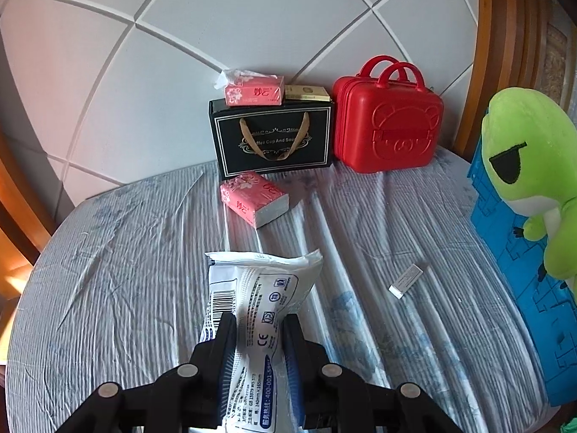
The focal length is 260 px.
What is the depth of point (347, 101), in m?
0.475
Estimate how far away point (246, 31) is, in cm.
44.8
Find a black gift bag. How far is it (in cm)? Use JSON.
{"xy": [272, 141], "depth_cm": 56.0}
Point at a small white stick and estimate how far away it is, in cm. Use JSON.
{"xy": [407, 279], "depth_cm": 39.7}
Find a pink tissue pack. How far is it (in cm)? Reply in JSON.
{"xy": [253, 199], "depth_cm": 49.0}
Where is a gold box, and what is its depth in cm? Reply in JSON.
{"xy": [307, 93], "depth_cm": 50.5}
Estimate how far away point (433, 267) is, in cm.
41.9
